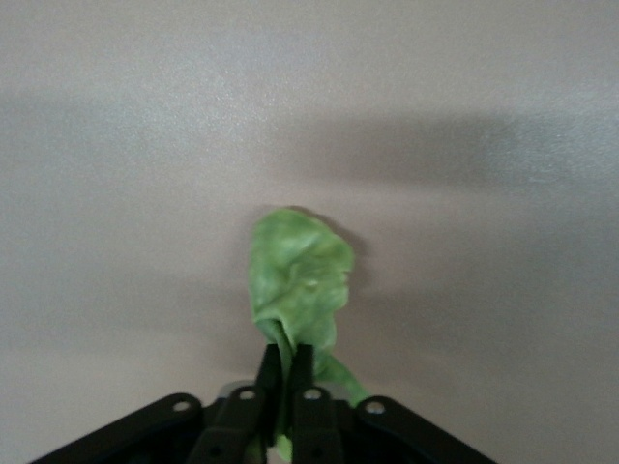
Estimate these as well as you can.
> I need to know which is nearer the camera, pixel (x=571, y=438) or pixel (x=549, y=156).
pixel (x=549, y=156)
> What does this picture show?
A black gripper holds a crumpled, soft green item that looks like a lettuce leaf or cloth over a plain greyish surface.
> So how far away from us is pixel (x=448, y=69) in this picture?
~0.170 m
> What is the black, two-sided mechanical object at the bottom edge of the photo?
A gripper
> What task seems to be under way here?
Picking up or placing a soft item
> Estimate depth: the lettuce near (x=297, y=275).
~0.169 m
